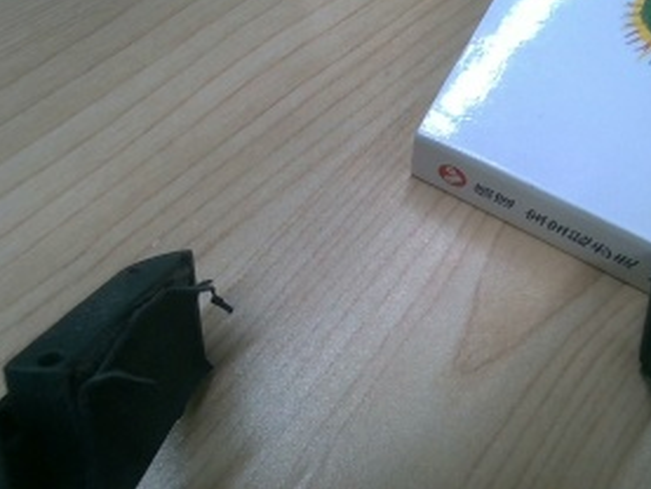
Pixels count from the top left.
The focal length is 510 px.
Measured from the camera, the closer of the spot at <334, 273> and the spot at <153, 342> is the spot at <153, 342>.
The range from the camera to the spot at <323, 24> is 14.2 centimetres.
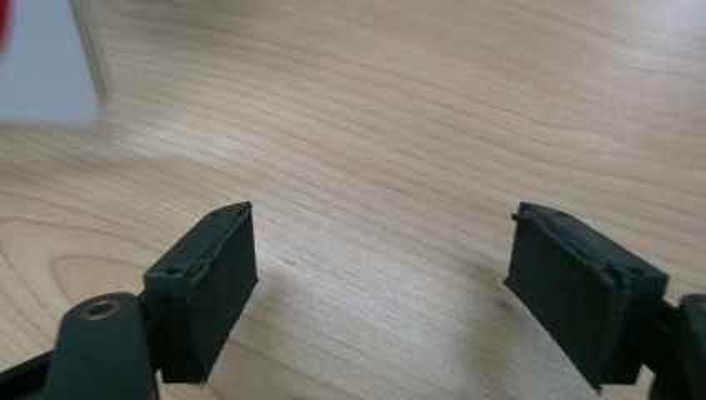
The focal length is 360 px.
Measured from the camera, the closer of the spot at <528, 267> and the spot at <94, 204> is the spot at <528, 267>.
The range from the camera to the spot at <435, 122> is 14.2 centimetres.
